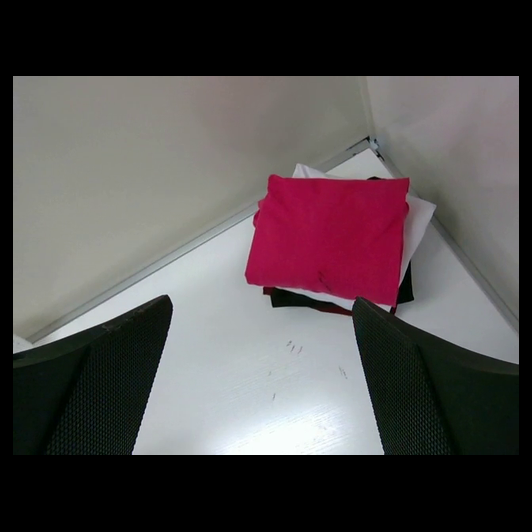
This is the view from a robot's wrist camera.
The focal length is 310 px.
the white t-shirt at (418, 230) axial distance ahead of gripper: 22.6 centimeters
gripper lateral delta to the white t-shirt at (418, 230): 20.2 centimeters to the right
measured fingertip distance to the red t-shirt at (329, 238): 29.1 centimeters
